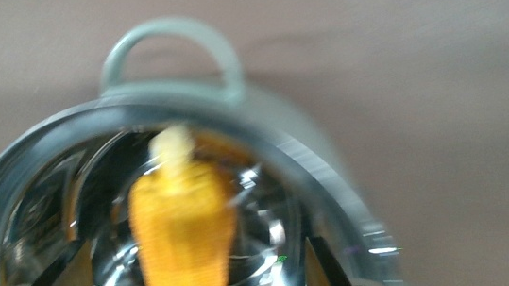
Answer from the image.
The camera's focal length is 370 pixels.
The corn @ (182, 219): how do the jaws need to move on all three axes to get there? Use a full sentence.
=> The gripper-frame move from the fingertips to the corn @ (182, 219) is 1.0cm to the left, 0.2cm up and 2.0cm forward.
